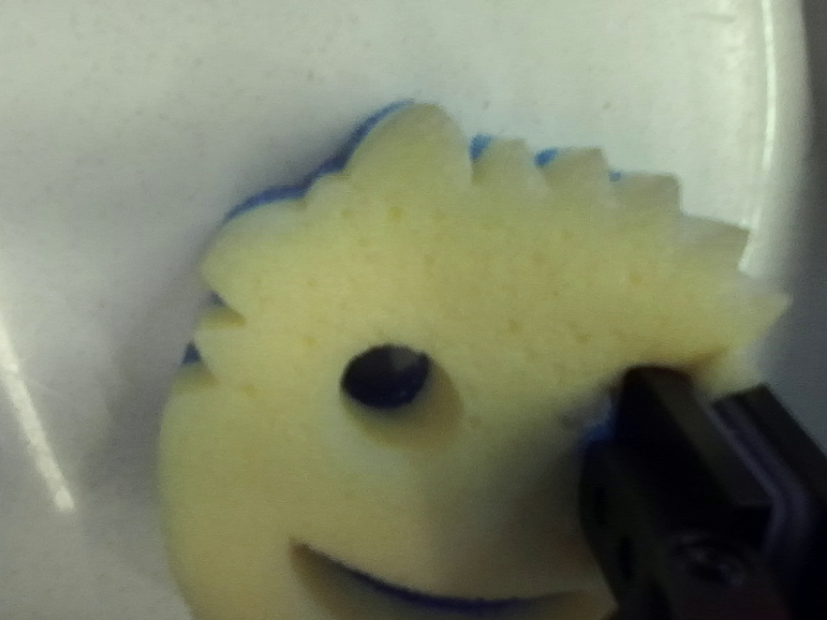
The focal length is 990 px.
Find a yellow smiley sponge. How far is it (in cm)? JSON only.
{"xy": [451, 283], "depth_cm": 14.4}
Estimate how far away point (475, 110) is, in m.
0.173
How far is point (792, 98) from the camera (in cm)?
17.4
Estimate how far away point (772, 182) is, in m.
0.180
